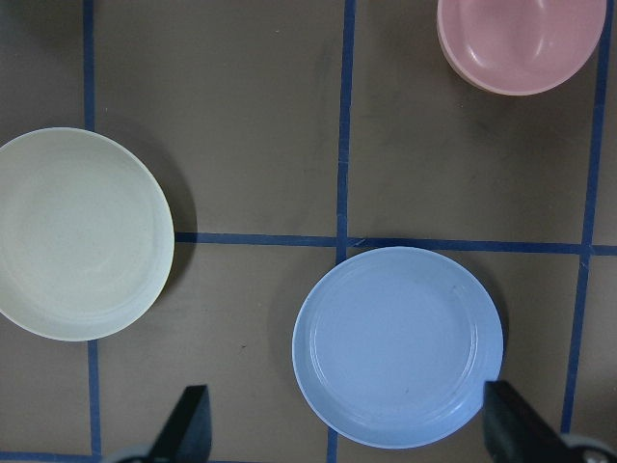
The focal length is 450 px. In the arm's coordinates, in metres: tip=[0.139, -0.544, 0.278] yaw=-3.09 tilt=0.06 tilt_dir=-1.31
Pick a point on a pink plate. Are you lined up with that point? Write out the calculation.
Pink plate: at (511, 47)
Spot straight below the gripper: (327, 277)
Offset right in the picture ≈ 0.171 m
Offset up in the picture ≈ 0.208 m
Picture right, in the arm's axes = (cos(yaw), sin(yaw)) = (cos(-3.09), sin(-3.09)) = (-0.999, -0.052)
Picture up, in the arm's axes = (-sin(yaw), cos(yaw)) = (0.052, -0.999)
Move = offset right * picture right + offset up * picture up = 0.171 * (-0.999, -0.052) + 0.208 * (0.052, -0.999) = (-0.160, -0.217) m
New position = tip + move = (0.139, -0.544) + (-0.160, -0.217) = (-0.021, -0.761) m
Distance to move = sqrt((-0.160)^2 + (-0.217)^2) = 0.270 m
Lined up (within 0.02 m)? 0.270 >= 0.02, so no
